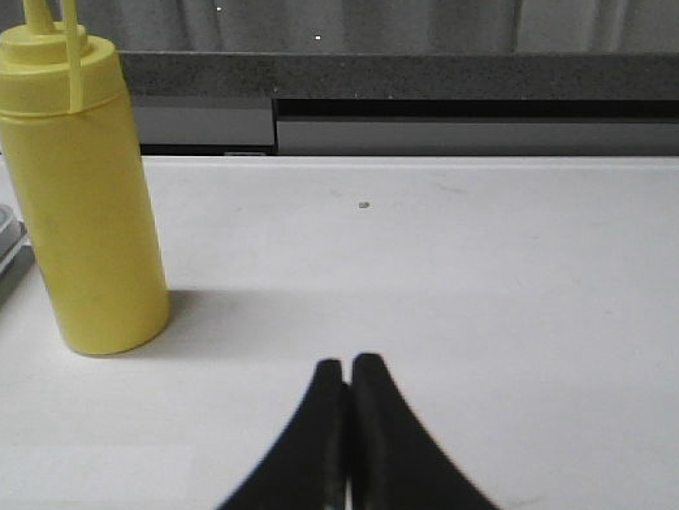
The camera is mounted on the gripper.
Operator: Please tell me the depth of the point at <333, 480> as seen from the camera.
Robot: 3.0 in
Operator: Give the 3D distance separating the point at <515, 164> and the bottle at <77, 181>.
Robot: 15.1 in
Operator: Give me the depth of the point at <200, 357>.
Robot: 14.3 in
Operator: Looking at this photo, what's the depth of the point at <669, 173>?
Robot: 21.4 in
